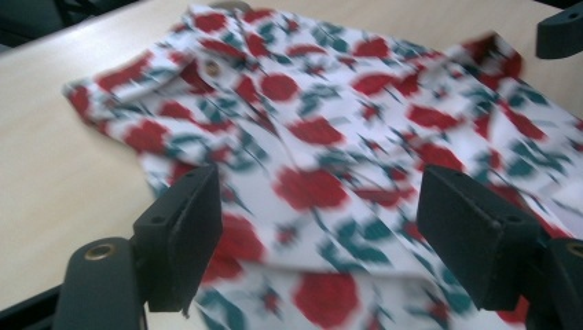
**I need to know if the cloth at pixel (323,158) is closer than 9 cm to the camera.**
no

